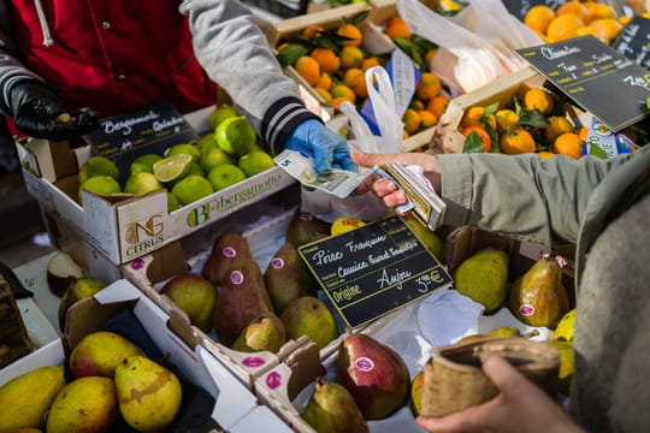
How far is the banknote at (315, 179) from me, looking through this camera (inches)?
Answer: 43 inches
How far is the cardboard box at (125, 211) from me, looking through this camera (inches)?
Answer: 41 inches
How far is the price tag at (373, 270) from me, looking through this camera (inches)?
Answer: 43 inches
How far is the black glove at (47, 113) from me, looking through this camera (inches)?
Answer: 45 inches
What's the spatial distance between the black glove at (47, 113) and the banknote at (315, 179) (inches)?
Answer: 16 inches
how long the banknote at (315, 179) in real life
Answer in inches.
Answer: 5 inches
